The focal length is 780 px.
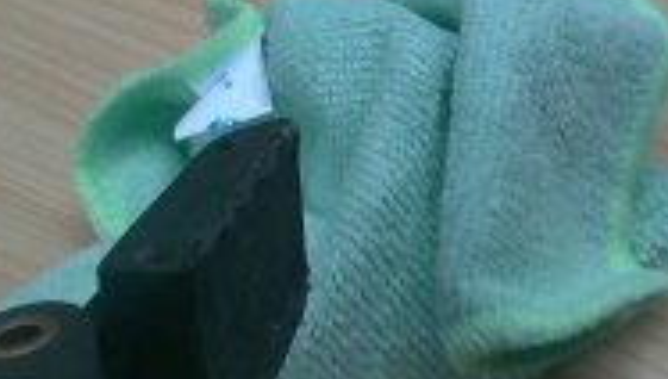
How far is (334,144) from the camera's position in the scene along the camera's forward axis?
0.145 m

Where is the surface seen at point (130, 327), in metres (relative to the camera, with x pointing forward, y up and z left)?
(0.073, -0.012, 0.017)

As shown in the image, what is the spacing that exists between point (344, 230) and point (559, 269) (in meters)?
0.036

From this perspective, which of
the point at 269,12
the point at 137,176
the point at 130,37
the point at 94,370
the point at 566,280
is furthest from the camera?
the point at 130,37

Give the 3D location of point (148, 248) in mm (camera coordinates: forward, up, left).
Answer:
(75, -5, 16)

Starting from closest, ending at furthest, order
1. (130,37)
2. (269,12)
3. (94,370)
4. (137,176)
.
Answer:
(94,370) < (269,12) < (137,176) < (130,37)

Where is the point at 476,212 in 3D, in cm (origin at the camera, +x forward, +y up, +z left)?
(12.1, -0.4, -2.3)

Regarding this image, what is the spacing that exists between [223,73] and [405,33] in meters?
0.048

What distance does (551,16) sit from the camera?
0.130 m

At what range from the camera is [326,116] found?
146 mm

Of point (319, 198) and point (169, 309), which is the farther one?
point (319, 198)

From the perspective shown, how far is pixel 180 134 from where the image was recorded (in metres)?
0.180

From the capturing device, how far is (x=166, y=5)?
263 millimetres

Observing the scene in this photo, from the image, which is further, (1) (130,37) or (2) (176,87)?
(1) (130,37)

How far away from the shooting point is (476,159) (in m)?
0.123

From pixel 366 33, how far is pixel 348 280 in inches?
1.82

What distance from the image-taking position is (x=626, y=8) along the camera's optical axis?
0.140 meters

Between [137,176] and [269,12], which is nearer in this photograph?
[269,12]

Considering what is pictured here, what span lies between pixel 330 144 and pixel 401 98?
0.73 inches

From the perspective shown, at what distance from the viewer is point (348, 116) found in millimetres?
143

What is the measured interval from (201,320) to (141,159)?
4.76 inches

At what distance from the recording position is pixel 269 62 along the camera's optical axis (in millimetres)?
159
